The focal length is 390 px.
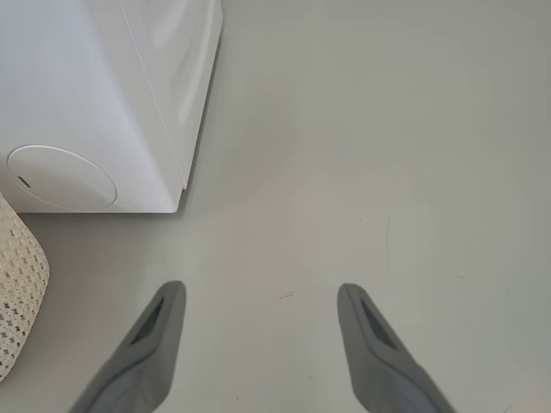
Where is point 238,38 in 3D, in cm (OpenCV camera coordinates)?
(-5.9, -26.2, 61.1)

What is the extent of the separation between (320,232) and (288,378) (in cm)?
14.8

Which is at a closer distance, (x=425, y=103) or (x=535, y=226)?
(x=535, y=226)

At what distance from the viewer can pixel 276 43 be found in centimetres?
59.7

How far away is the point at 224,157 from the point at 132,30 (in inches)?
7.70

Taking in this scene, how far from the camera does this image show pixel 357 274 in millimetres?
366

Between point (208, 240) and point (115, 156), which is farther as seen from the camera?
point (208, 240)

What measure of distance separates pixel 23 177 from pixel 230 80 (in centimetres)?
30.6

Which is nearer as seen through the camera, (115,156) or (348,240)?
(115,156)

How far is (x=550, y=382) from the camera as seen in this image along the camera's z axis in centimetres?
29.9

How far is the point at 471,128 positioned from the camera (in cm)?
46.5

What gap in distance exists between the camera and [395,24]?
598mm

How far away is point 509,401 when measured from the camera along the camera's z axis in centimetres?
29.3

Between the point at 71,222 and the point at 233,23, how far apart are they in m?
0.412

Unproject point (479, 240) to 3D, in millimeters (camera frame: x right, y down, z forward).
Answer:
(194, 33, 378)

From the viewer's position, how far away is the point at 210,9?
52.8cm

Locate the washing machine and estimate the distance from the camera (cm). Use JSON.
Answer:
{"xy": [61, 66], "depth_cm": 26.4}

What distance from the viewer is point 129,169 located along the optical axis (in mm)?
353

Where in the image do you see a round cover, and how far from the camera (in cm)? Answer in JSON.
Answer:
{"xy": [61, 179], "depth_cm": 36.7}
